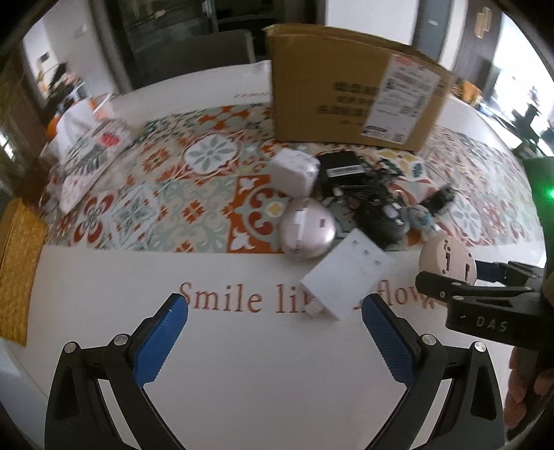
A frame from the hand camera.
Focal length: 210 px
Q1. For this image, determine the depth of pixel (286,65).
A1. The camera is 0.169 metres from pixel (286,65).

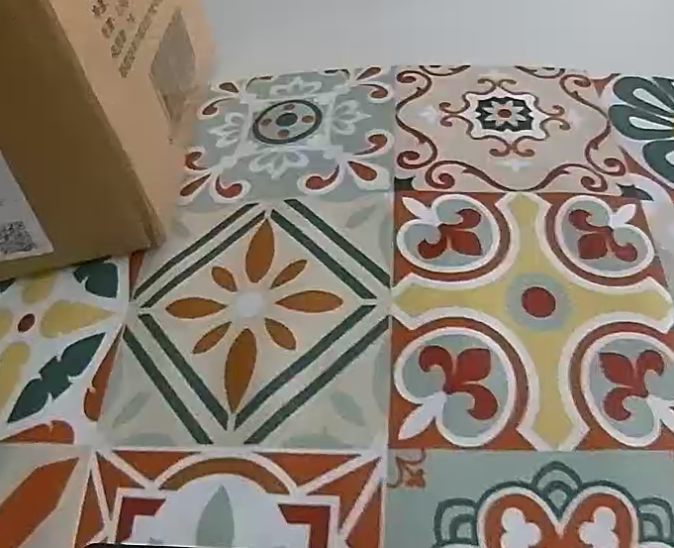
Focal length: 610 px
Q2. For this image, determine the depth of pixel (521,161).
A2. The camera is 0.228 metres from pixel (521,161).

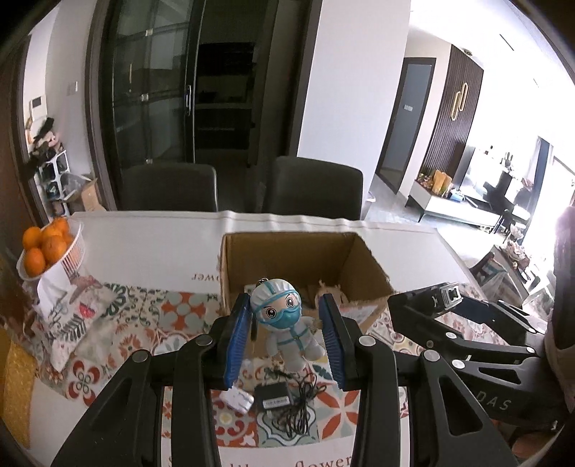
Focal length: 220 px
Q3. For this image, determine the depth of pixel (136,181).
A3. The camera is 0.620 metres from pixel (136,181).

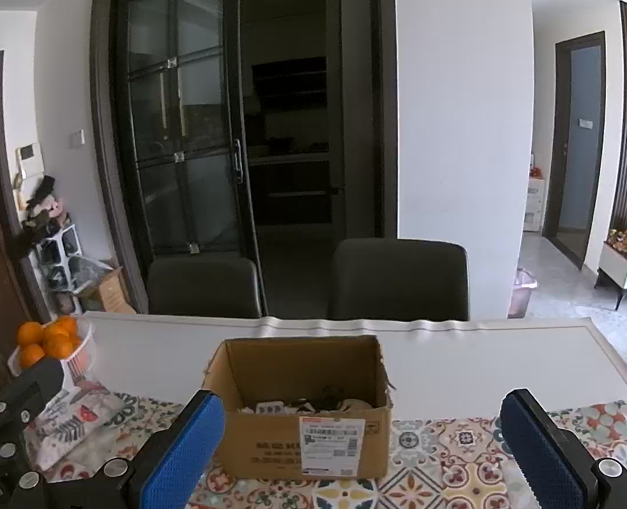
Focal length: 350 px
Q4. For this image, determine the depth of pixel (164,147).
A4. The camera is 1.729 metres from pixel (164,147).

